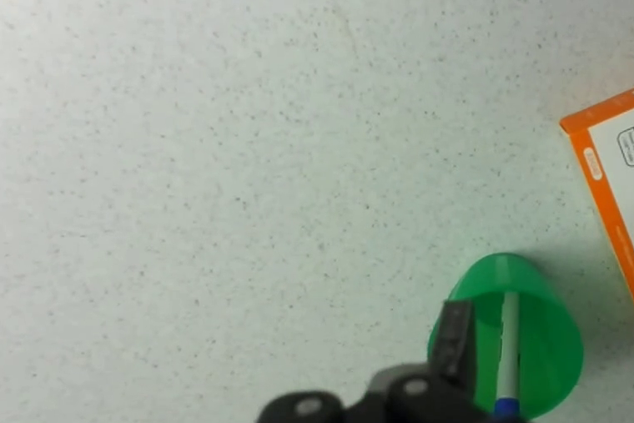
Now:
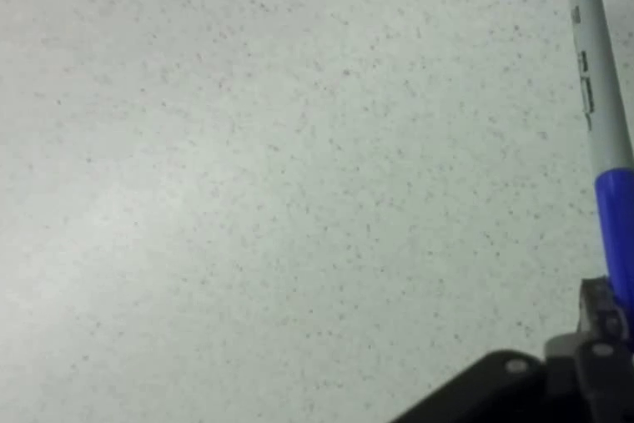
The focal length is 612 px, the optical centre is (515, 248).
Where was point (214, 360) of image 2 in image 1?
out of view
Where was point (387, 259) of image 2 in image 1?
[123, 136]
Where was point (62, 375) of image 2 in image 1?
out of view
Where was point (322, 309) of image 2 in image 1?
[64, 172]
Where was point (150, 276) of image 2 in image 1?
out of view
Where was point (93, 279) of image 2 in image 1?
out of view
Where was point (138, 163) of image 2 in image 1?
out of view
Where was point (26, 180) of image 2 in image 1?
out of view
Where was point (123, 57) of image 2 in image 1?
out of view
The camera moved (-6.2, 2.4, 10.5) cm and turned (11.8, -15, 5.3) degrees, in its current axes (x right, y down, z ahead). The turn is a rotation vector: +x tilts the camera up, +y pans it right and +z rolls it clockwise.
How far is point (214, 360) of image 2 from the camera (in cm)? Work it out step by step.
Match in image 1: out of view, so can't triangulate
Depth ≈ 30.3 cm
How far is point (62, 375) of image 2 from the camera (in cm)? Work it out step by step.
Match in image 1: out of view, so can't triangulate
Depth ≈ 32.3 cm
